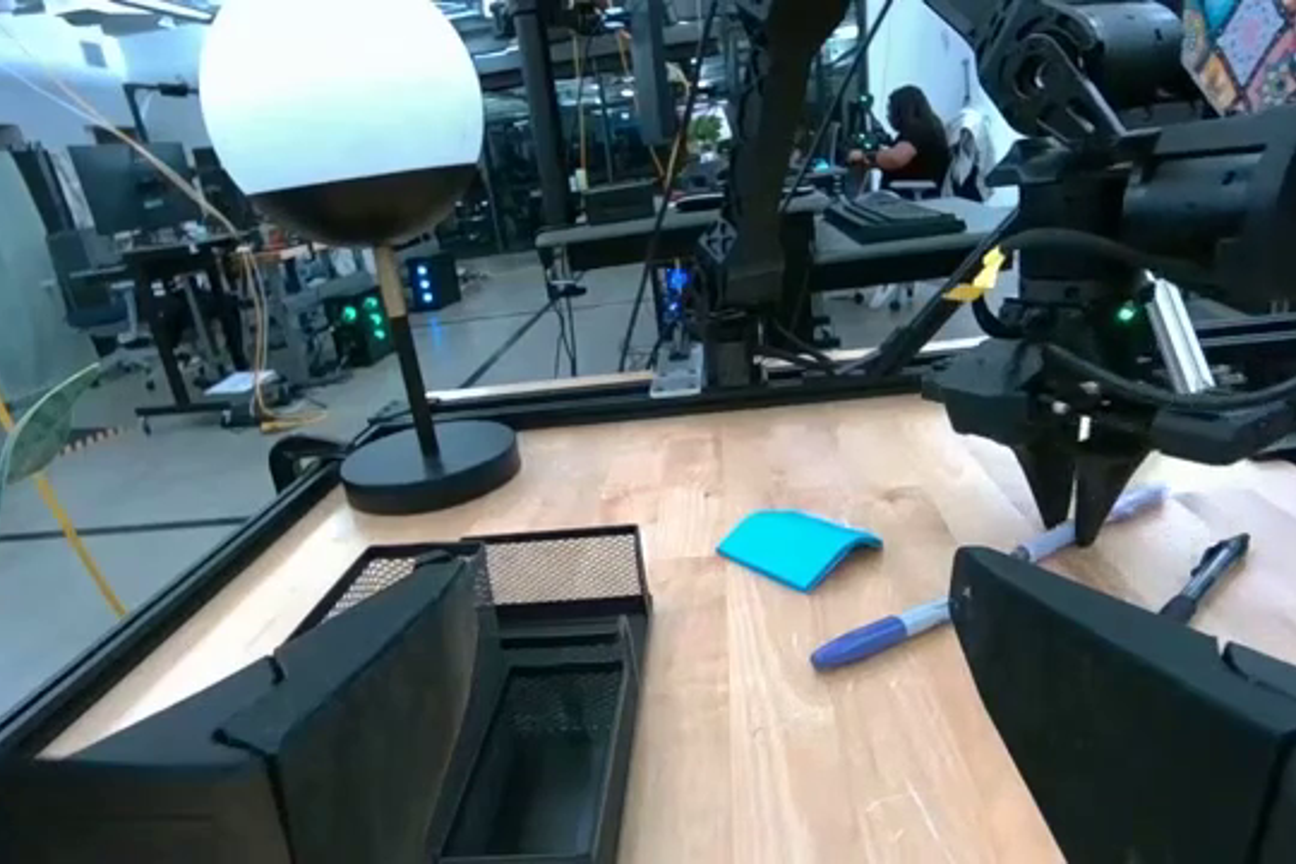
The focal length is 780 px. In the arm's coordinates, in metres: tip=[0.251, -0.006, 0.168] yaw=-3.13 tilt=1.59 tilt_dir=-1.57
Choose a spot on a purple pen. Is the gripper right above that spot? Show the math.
Purple pen: pixel (898, 634)
Where the gripper would land: below the picture
Gap right in the picture: about 0.098 m
Gap up in the picture: about 0.234 m
Picture right, in the arm's axes = (cos(yaw), sin(yaw)) = (cos(-3.13), sin(-3.13)) = (-1.000, -0.012)
Picture up, in the arm's axes = (-sin(yaw), cos(yaw)) = (0.012, -1.000)
Move = gap right * picture right + gap up * picture up = 0.098 * (-1.000, -0.012) + 0.234 * (0.012, -1.000) = (-0.095, -0.235) m
Goal = tip + move = (0.251, -0.006) + (-0.095, -0.235) = (0.156, -0.241) m
Distance to move = sqrt((-0.095)^2 + (-0.235)^2) = 0.253 m
Lined up (within 0.02 m)? 0.253 >= 0.02, so no
